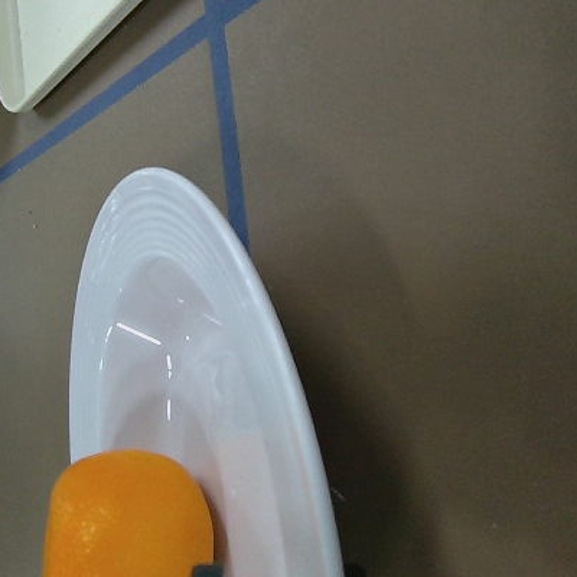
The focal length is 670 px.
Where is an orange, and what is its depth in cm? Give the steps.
Pixel: (127, 524)
Opposite edges: (48, 519), (211, 519)
Size in pixels = 211 - 48 = 163 px
Physical size ~ 5.3 cm
Distance = focal length * physical size / size in pixels = 670 * 5.3 / 163 = 21.8 cm
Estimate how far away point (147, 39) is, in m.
0.308
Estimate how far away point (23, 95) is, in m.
0.411
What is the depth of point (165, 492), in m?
0.211
